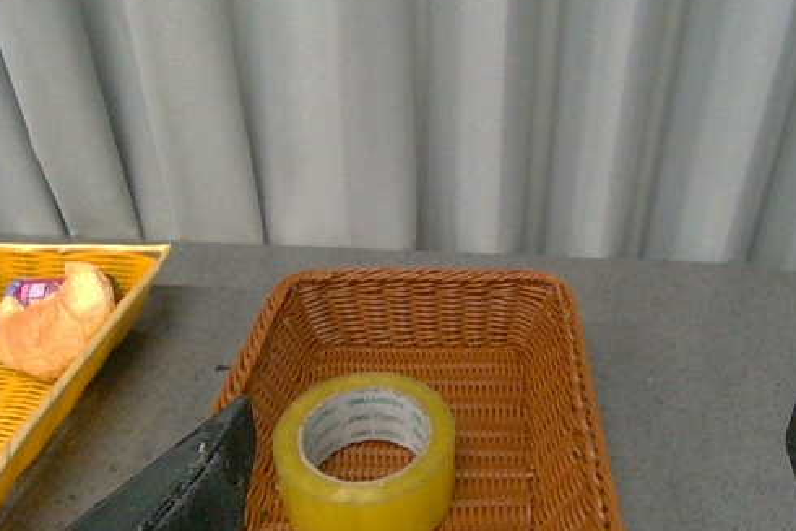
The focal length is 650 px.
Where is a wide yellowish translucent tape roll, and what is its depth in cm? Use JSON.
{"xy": [366, 520], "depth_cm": 35.6}
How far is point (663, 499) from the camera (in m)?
0.43
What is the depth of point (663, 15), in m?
0.62
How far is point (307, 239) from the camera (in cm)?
74.1
